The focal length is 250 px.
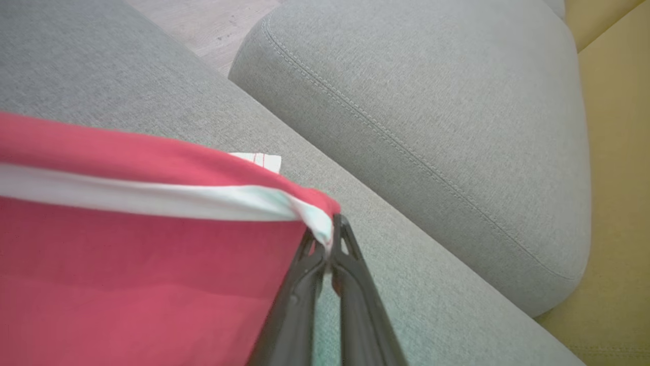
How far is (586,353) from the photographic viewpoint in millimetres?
297

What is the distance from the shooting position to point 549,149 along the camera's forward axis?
362 millimetres

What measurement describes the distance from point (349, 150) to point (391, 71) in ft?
0.377

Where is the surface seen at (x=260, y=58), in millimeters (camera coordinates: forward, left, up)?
(305, 80, 178)

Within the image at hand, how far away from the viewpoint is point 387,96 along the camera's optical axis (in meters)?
0.297

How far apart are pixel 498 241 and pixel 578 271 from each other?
0.422 feet

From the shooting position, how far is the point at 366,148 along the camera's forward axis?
0.294m

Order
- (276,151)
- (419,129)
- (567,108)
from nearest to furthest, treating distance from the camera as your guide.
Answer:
(276,151)
(419,129)
(567,108)

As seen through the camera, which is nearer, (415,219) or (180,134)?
(180,134)

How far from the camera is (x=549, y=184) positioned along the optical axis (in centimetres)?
32.8

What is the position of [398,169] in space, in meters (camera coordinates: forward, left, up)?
(0.293, -0.085, 0.040)

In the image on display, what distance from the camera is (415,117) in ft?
0.971

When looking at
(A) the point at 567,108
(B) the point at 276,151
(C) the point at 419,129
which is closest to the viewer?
(B) the point at 276,151

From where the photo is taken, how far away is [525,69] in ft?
1.501

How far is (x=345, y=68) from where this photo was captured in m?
0.298

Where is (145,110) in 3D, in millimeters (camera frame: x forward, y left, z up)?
(162, 118, 61)

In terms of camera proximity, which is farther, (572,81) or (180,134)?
(572,81)

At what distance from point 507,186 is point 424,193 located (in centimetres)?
10.3

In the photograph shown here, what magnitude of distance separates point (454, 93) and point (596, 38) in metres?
0.999

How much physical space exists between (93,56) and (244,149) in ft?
0.413

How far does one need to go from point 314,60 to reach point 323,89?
40 millimetres

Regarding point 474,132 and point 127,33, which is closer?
point 127,33

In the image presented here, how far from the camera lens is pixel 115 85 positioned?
16.2 centimetres
